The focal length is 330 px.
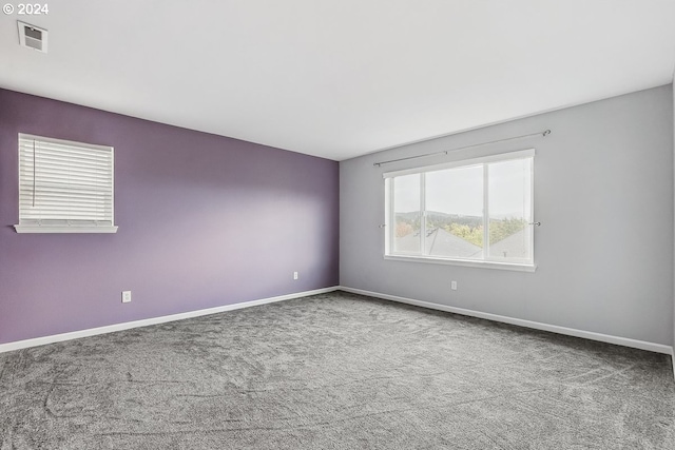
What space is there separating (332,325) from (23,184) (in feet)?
11.3

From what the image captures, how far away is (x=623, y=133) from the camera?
10.5 feet

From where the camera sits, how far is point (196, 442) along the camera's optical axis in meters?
1.76

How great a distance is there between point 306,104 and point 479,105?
184 centimetres

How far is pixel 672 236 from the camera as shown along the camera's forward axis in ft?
9.74

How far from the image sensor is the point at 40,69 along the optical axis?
272cm

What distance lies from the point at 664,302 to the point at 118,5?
4.84m

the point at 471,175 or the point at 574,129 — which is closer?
the point at 574,129

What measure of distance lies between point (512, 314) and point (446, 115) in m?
2.49

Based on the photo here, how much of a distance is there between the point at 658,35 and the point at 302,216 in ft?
14.8

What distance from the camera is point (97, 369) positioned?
266 centimetres

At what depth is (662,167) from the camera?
9.88ft

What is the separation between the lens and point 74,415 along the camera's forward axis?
2000 millimetres

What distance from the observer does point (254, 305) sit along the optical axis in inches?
194

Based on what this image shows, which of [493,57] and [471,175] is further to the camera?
[471,175]

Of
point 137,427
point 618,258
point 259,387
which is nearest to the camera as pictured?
point 137,427

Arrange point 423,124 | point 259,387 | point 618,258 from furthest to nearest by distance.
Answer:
1. point 423,124
2. point 618,258
3. point 259,387

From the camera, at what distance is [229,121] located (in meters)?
4.07

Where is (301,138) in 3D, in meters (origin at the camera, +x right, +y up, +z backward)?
(-0.52, 1.24, -4.76)

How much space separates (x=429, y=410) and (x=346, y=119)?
309 cm

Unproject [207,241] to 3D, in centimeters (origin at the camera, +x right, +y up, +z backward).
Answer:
(-176, -23, -448)

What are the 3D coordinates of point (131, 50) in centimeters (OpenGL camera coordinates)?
(-152, 129, -243)

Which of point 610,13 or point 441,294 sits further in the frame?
point 441,294
